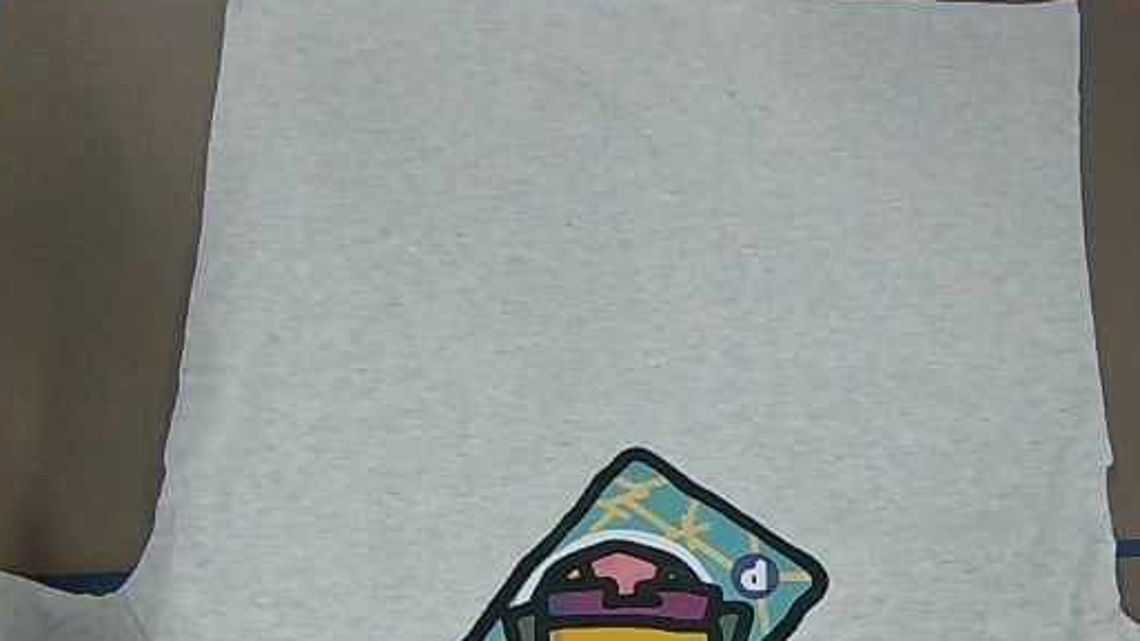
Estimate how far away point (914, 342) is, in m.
0.895
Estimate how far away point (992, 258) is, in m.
0.920
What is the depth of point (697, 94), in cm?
96.3
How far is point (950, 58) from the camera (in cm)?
98.2
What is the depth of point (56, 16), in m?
0.967
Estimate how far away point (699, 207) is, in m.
0.925
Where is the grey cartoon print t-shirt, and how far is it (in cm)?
(624, 633), 81.5 cm
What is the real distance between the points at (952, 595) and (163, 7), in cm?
61.2
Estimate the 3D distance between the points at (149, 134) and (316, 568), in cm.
30.4
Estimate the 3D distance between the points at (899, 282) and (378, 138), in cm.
32.4
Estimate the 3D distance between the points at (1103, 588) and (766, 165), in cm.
32.2
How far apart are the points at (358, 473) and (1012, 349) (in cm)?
38.0
